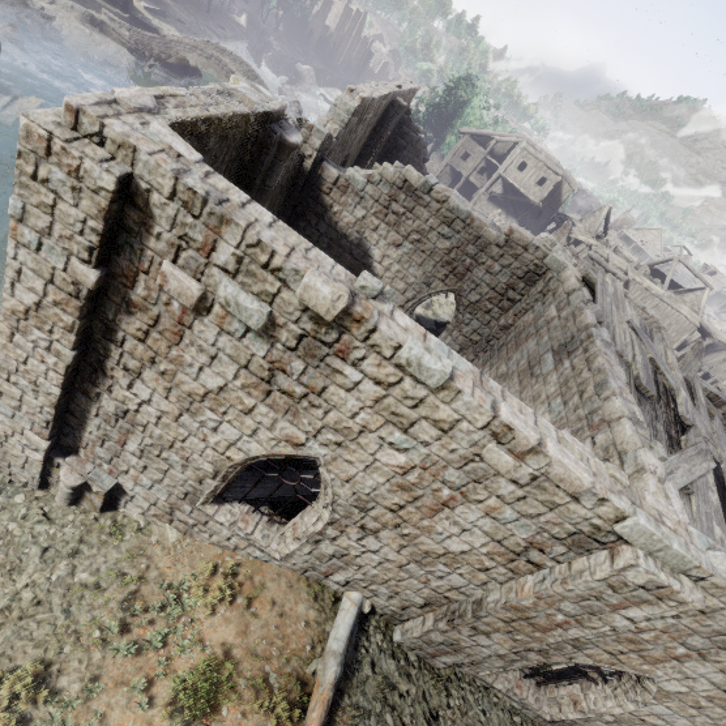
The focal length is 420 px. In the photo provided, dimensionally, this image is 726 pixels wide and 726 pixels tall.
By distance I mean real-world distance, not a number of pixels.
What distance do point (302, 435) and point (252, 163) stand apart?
6.24 meters

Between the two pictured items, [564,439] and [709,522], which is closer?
[564,439]

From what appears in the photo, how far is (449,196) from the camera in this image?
1330 centimetres

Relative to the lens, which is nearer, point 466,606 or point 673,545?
point 673,545

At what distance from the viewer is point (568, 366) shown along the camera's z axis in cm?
1052

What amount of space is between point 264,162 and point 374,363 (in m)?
6.09

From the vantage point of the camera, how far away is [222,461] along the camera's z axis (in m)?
7.57

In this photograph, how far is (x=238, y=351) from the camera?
6.13 meters

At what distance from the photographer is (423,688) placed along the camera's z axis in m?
8.94

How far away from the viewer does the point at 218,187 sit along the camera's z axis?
5278mm

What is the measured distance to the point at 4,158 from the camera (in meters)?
19.9

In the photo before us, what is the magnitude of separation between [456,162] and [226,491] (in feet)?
150

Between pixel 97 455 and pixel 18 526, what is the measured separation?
2.43 metres

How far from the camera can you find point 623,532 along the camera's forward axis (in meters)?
5.98

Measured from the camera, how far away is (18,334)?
6.71 meters

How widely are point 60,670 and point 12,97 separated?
27763mm

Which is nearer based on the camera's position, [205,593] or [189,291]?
[189,291]

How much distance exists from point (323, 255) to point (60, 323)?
427 cm

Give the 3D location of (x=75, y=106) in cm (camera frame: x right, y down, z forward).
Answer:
(-337, -301, 473)

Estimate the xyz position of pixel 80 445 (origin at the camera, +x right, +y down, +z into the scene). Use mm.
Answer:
(-5923, 1720, 8586)

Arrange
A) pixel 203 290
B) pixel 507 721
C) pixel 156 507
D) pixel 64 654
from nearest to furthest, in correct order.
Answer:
pixel 203 290 → pixel 64 654 → pixel 156 507 → pixel 507 721

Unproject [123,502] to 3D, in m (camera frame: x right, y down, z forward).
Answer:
(-5.44, 3.13, 9.35)

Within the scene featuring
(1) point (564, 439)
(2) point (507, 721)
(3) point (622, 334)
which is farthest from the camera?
(3) point (622, 334)
